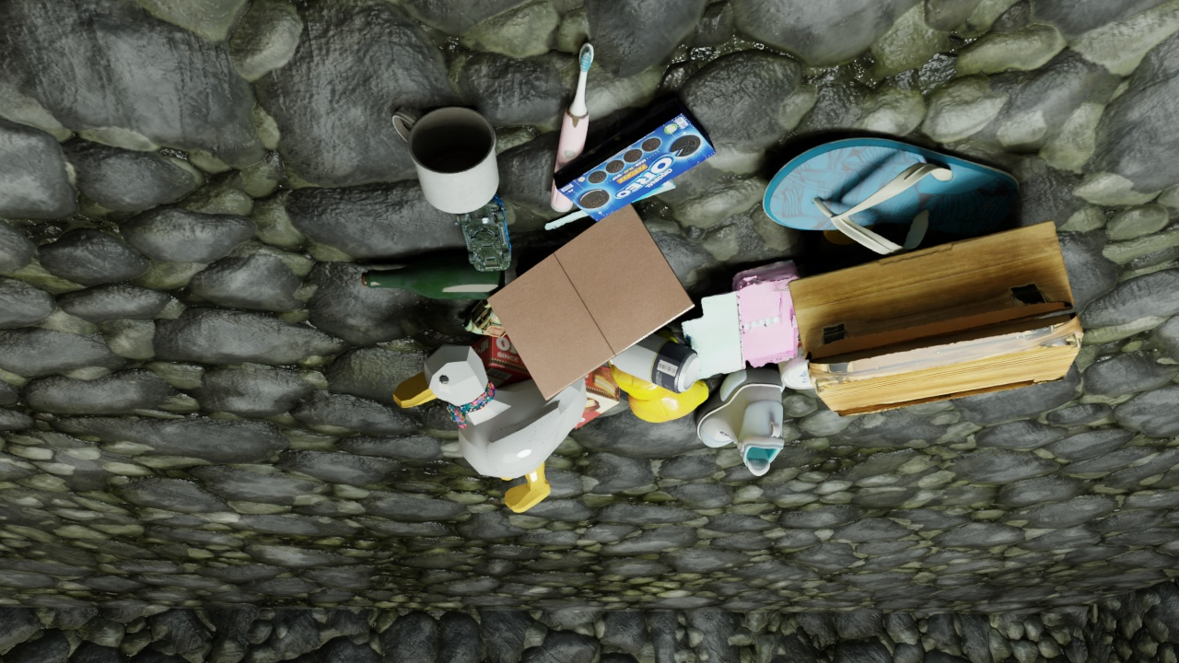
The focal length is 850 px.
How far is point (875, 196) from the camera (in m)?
0.87
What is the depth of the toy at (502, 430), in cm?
117.0
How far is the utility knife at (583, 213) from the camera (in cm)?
95.8
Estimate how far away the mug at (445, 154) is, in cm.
83.9
